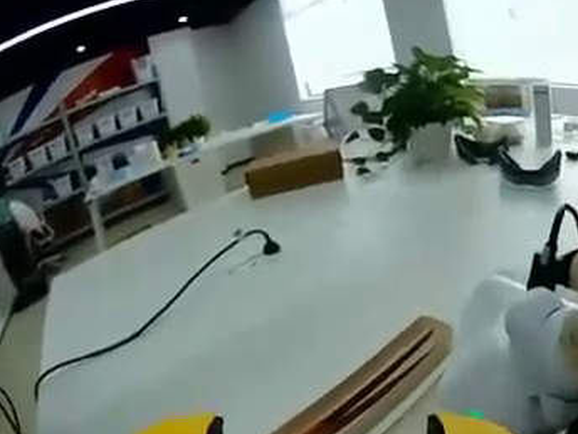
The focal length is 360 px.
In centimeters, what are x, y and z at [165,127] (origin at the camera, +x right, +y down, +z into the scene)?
(-204.8, -149.4, 549.9)

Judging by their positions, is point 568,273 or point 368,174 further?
point 368,174

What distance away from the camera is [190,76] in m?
5.58

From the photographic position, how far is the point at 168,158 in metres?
3.21

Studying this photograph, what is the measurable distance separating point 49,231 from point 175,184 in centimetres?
269.5

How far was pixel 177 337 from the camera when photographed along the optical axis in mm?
528

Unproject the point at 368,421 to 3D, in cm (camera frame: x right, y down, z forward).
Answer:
(7.4, 19.8, 29.8)

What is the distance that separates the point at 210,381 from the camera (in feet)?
1.36

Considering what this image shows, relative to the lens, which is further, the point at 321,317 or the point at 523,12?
the point at 523,12

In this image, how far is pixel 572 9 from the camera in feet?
4.78

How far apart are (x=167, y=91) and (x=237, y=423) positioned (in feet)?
19.46

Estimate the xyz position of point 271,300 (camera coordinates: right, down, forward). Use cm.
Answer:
(-3.0, 13.2, 56.0)

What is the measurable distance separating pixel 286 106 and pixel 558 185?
15.236 ft

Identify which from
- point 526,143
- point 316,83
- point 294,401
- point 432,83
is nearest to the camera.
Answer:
point 294,401

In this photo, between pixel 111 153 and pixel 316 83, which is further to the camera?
pixel 111 153

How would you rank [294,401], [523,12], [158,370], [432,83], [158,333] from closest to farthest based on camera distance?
[294,401], [158,370], [158,333], [432,83], [523,12]

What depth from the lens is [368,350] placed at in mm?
395

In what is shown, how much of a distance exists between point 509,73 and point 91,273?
9.105 ft

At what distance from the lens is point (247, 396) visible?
1.231 feet

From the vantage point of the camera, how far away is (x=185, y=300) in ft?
2.07

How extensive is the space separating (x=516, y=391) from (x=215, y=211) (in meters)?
1.06

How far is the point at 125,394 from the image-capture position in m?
0.42

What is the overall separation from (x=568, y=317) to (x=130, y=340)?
61.5 centimetres
